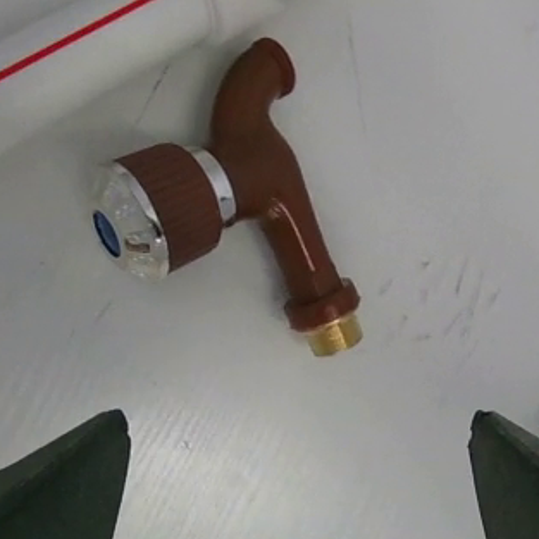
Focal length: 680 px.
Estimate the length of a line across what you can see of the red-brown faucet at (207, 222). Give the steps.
True size ≈ 6.8 cm
Edges: (107, 251), (306, 194)
Apparent size = √((306 - 107)² + (251 - 194)²) = 207 px
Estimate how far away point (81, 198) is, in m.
0.222
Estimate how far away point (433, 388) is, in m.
0.295
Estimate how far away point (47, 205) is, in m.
0.218
